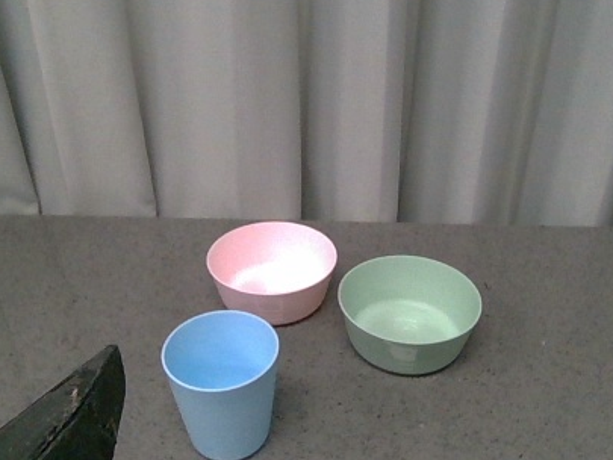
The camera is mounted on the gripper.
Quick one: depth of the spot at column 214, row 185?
0.699 meters
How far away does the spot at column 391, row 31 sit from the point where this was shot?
0.593 meters
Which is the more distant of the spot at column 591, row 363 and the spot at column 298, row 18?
the spot at column 298, row 18
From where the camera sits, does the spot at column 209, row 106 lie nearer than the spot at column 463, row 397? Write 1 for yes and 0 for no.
0
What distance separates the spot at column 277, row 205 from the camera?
0.704 meters
